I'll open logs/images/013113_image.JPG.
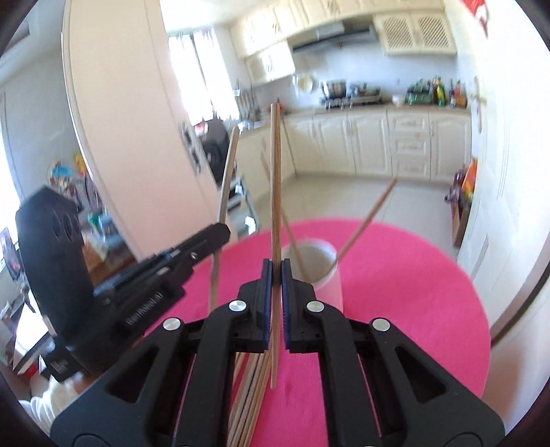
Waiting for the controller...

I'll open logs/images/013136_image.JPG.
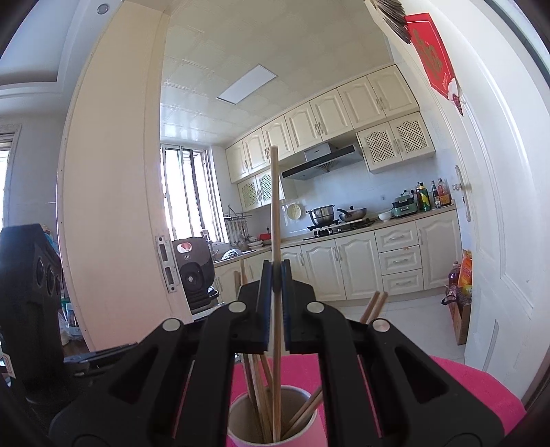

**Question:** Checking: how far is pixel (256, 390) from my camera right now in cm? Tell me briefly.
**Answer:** Measured from the camera, pixel (256, 390) is 14.0 cm away.

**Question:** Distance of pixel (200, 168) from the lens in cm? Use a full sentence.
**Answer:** Seen from the camera, pixel (200, 168) lies at a depth of 283.8 cm.

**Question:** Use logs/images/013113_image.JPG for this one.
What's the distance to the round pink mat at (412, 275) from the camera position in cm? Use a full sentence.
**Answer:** Looking through the camera, the round pink mat at (412, 275) is about 26.9 cm away.

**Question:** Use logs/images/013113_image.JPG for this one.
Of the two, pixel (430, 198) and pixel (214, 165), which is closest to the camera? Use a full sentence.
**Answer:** The nearer to the camera, of pixel (430, 198) and pixel (214, 165), is pixel (214, 165).

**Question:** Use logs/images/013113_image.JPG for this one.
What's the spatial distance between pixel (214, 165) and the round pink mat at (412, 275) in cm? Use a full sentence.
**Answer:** The Euclidean distance from pixel (214, 165) to the round pink mat at (412, 275) measures 91.4 cm.

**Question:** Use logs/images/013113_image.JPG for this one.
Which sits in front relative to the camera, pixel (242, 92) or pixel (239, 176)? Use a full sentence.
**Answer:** Comparing pixel (242, 92) and pixel (239, 176), the smaller distance from the camera belongs to pixel (239, 176).

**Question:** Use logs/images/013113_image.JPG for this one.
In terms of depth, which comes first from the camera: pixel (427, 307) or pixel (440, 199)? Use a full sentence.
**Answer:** When pixel (427, 307) and pixel (440, 199) are compared by distance to the camera, the closer is pixel (427, 307).

